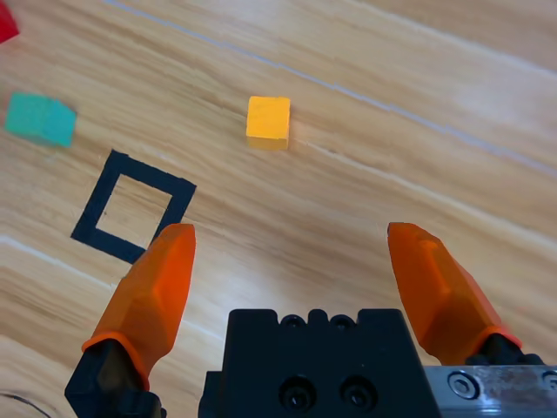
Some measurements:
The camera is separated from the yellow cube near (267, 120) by 0.321 m.
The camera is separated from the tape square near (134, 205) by 0.359 m.
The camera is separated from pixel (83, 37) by 0.381 m.
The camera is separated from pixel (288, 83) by 0.365 m.
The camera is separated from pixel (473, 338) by 0.094 m.
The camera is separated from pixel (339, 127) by 0.357 m.
